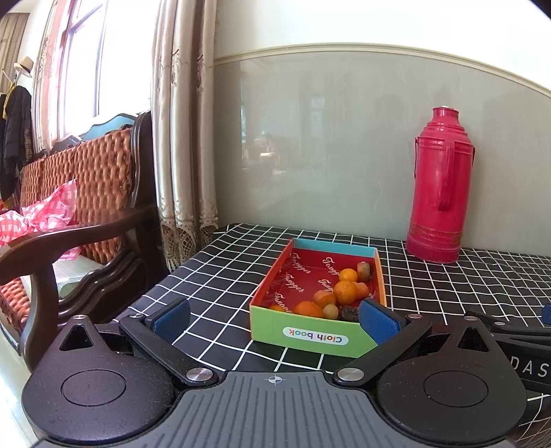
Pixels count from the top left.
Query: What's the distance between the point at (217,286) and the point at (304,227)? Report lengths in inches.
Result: 15.1 inches.
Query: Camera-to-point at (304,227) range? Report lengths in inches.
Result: 29.6 inches.
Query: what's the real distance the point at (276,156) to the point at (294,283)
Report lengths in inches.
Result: 16.4 inches.
